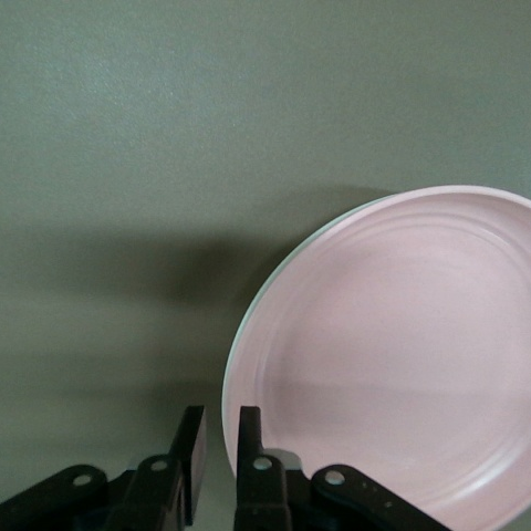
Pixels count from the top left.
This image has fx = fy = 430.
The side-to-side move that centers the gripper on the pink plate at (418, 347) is 4 inches to the right.
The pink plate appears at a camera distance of 9 inches.
